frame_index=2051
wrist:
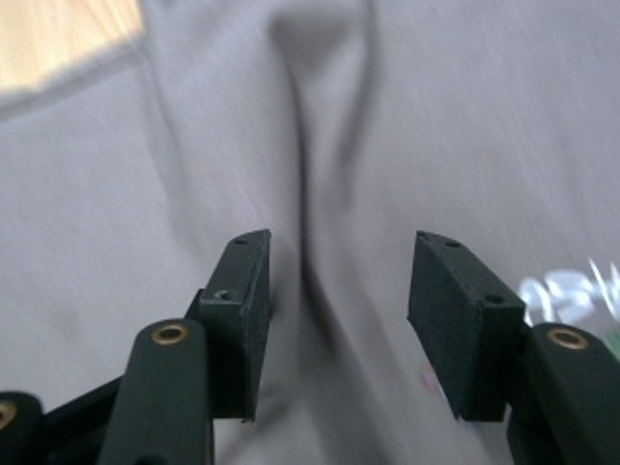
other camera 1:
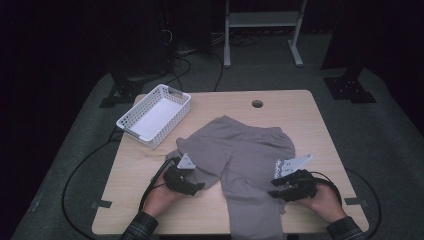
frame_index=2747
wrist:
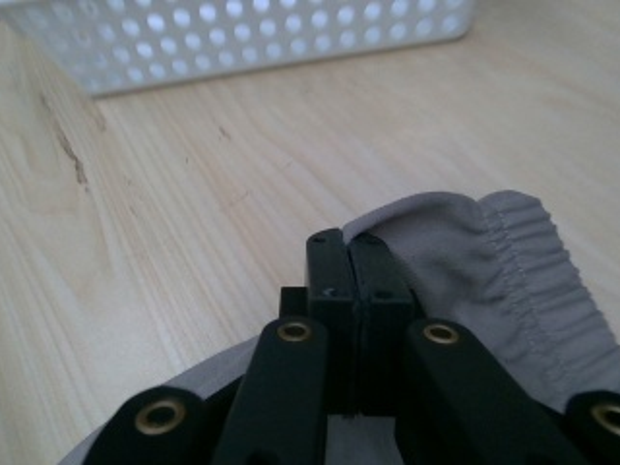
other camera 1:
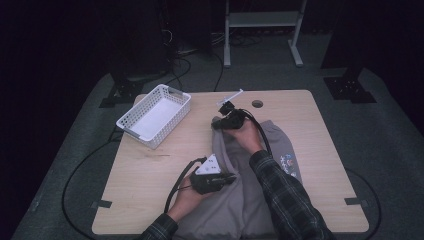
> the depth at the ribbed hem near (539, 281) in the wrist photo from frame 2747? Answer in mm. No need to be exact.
roughly 171 millimeters
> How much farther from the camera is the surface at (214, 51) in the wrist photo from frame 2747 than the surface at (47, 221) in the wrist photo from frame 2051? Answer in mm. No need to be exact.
72 millimeters
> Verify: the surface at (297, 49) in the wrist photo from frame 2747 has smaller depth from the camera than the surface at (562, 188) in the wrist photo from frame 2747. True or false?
false
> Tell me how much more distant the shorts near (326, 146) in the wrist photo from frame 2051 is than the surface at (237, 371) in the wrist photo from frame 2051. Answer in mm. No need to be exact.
roughly 85 millimeters
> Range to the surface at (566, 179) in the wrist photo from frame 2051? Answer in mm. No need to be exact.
roughly 137 millimeters
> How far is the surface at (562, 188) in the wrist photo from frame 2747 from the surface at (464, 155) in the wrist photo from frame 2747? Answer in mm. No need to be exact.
roughly 46 millimeters
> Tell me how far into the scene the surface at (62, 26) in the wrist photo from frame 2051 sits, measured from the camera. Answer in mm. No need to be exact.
roughly 188 millimeters
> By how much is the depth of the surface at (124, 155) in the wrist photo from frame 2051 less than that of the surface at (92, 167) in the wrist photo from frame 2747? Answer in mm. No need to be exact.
63 millimeters
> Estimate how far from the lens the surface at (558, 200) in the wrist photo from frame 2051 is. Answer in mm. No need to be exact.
roughly 134 millimeters
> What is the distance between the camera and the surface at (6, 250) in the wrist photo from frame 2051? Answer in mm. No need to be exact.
roughly 163 millimeters
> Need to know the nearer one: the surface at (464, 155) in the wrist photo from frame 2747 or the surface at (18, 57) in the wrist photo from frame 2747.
the surface at (464, 155) in the wrist photo from frame 2747
